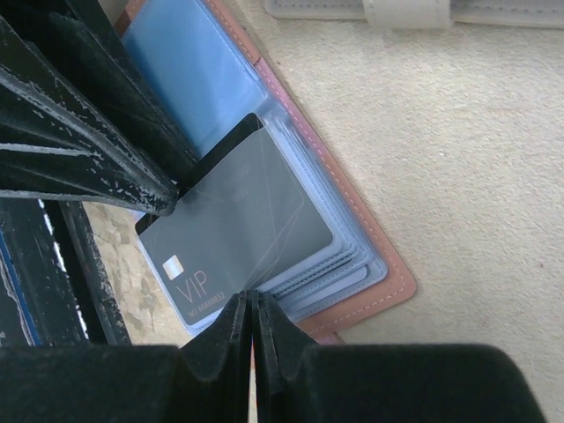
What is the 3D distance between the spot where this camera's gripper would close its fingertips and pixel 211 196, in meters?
0.047

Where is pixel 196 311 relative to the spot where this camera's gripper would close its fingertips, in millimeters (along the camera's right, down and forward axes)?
(-26, 6, 21)

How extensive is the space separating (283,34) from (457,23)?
0.188 feet

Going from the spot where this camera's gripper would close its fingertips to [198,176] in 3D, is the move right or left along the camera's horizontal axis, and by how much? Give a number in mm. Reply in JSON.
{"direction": "left", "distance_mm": 22}

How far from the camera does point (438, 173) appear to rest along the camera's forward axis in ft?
0.415

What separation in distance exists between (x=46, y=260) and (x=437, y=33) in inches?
9.79

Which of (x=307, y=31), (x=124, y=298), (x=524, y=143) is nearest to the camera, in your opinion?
(x=524, y=143)

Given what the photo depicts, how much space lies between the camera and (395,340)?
145mm

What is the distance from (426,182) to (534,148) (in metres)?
0.030

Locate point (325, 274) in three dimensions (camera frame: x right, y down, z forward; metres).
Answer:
(0.015, 0.023, 0.138)

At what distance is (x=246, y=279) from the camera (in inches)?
5.88

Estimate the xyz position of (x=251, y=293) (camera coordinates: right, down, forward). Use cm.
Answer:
(-1.1, 3.0, 14.0)

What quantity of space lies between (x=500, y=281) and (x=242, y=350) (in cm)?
8.9

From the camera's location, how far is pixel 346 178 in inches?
5.53

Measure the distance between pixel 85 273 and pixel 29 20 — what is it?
0.511 ft

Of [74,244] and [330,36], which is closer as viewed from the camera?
[330,36]

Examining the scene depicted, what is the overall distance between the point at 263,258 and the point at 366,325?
4.8cm

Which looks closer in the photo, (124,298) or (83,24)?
(83,24)

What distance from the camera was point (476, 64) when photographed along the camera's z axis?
11.6cm

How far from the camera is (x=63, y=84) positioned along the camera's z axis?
0.111m

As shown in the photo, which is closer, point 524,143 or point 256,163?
point 524,143

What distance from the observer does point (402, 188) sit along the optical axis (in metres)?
0.132

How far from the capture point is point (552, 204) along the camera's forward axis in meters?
0.115

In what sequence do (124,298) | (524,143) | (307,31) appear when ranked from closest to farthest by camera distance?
(524,143)
(307,31)
(124,298)

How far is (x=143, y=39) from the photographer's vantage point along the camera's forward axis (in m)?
0.155

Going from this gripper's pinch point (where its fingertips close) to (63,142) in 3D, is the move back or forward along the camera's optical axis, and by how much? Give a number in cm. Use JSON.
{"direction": "back", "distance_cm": 2.2}

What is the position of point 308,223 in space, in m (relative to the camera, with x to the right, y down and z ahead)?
(0.009, 0.004, 0.134)
